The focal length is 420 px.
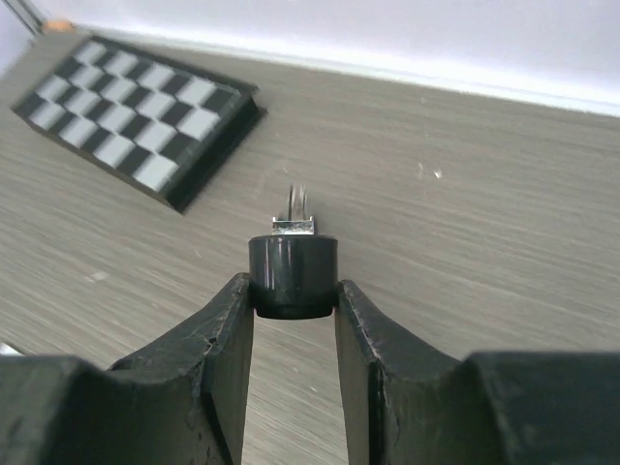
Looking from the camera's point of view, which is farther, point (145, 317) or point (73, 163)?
point (73, 163)

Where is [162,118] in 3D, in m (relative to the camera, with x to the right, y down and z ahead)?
(-0.165, -0.127, 0.465)

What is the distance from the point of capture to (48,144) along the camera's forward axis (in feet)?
1.802

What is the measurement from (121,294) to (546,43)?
464 mm

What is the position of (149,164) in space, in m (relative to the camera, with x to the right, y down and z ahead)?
(-0.167, -0.071, 0.434)

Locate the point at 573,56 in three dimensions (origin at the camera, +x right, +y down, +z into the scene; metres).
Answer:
(0.240, -0.160, 0.383)

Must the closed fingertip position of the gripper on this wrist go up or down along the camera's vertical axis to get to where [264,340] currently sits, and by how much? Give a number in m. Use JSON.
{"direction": "down", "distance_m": 0.071}

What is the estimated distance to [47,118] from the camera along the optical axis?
1.685 ft

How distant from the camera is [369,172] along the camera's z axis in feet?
1.359

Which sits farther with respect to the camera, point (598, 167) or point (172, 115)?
point (172, 115)

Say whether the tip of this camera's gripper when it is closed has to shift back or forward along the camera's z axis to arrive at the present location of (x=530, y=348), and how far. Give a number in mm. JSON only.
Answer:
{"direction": "forward", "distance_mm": 157}

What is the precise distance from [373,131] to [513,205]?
15.7 cm

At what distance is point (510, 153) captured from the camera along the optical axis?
391 mm

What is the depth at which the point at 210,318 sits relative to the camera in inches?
4.02

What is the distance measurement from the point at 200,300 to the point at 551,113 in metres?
0.377

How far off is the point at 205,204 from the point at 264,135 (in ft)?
0.342

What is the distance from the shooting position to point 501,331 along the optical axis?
1.035 feet

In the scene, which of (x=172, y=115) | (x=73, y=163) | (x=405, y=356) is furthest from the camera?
(x=73, y=163)

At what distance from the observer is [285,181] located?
0.432 m

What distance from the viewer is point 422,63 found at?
460 millimetres

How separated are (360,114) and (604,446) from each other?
450 millimetres

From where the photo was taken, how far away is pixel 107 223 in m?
0.457

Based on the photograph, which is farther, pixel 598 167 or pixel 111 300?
pixel 111 300

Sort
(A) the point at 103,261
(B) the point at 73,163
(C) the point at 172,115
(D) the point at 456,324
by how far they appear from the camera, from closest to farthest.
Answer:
(D) the point at 456,324, (A) the point at 103,261, (C) the point at 172,115, (B) the point at 73,163

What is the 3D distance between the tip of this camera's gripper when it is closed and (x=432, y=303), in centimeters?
21.8

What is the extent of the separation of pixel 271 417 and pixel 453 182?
25.7 centimetres

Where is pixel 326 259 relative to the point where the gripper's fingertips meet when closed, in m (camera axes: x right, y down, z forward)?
(0.011, -0.012, -0.023)
